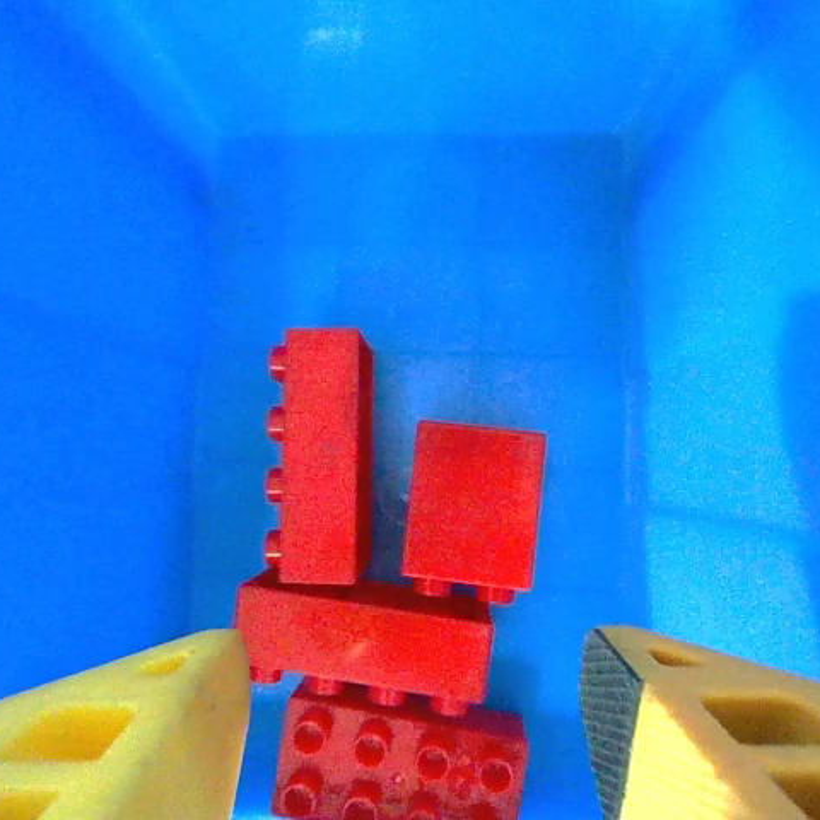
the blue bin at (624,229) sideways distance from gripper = 62 mm right
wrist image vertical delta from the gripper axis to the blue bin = 34 mm up
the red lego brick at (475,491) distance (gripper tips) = 73 mm
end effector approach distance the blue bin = 131 mm
